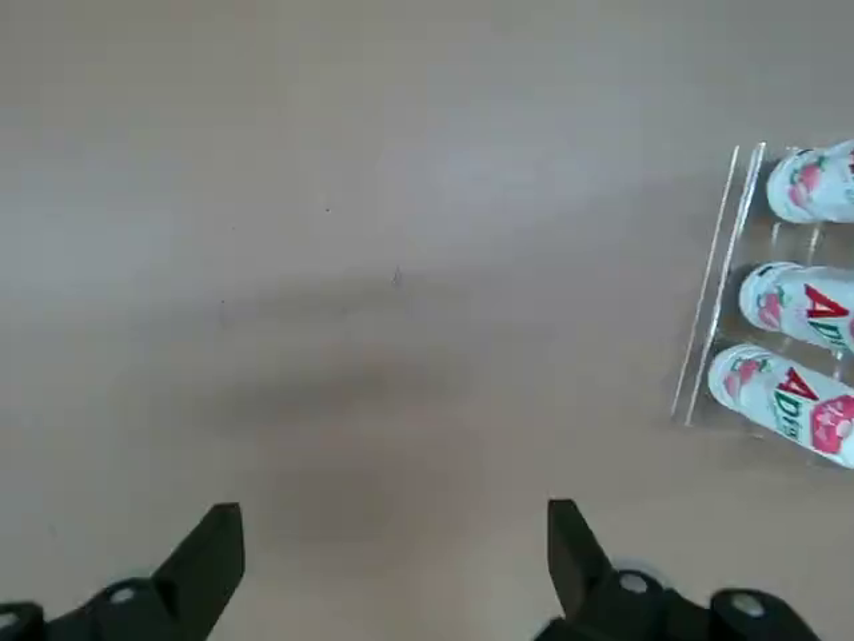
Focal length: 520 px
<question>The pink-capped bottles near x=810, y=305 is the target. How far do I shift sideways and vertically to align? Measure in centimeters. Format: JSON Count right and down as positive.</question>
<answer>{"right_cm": 31.6, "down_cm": -3.9}</answer>
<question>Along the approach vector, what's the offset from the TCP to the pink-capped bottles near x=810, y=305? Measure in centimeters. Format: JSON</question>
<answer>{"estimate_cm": 26.6}</answer>
